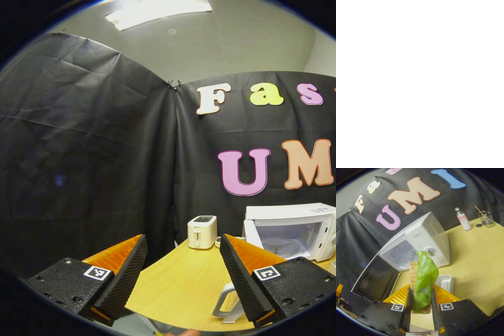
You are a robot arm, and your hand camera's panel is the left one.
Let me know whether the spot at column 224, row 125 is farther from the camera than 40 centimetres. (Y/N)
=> Y.
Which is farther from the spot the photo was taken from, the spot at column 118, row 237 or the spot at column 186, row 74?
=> The spot at column 186, row 74.
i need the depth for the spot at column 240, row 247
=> 10.1 centimetres.
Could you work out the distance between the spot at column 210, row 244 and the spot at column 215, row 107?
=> 95.0 centimetres.
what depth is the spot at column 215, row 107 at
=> 91.4 centimetres.
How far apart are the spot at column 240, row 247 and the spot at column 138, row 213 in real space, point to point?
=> 63.1 centimetres.
